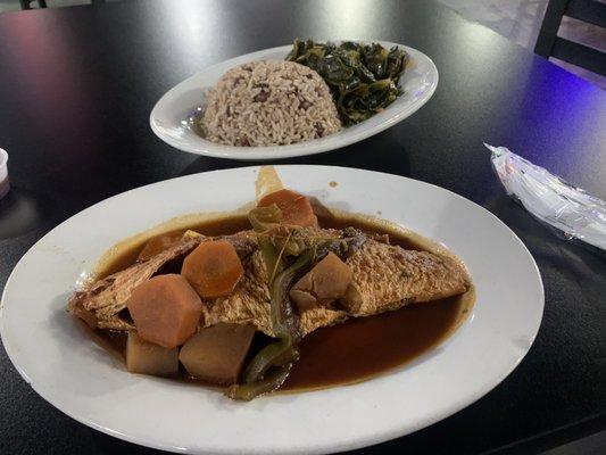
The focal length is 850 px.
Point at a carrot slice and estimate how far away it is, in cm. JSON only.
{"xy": [165, 309], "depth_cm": 49.6}
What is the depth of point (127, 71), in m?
0.879
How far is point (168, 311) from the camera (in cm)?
49.6
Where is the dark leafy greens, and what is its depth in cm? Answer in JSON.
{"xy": [355, 74], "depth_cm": 77.5}
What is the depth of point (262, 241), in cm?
52.3
